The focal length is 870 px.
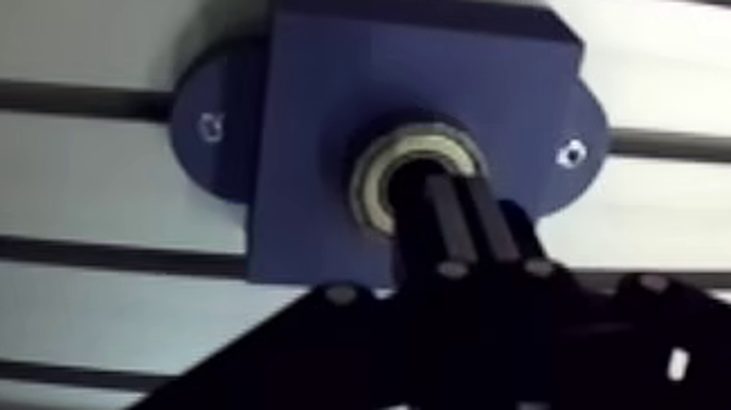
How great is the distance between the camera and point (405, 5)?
20.4 cm

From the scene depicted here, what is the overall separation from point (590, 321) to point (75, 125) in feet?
0.502

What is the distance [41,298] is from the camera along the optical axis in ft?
0.820

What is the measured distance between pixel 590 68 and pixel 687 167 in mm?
51

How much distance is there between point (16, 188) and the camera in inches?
9.00

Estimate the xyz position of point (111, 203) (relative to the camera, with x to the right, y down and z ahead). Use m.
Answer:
(-0.071, 0.000, 0.235)

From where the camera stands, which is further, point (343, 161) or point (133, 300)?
point (133, 300)

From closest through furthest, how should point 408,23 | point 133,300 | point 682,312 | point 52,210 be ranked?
point 682,312 < point 408,23 < point 52,210 < point 133,300

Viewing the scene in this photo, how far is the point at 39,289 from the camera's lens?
0.813 ft

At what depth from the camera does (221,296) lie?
25.7 cm

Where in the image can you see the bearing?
[412,179]

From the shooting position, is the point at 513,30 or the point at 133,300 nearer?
the point at 513,30

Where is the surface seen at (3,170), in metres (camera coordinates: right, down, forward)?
(-0.100, -0.009, 0.225)

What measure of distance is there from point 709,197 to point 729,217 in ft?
0.043

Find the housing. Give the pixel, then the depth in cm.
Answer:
[334, 68], 19.5 cm

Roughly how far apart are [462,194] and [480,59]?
46mm

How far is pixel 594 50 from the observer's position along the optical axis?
0.229 metres

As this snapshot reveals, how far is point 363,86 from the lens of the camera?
199mm

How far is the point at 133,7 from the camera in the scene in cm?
20.6
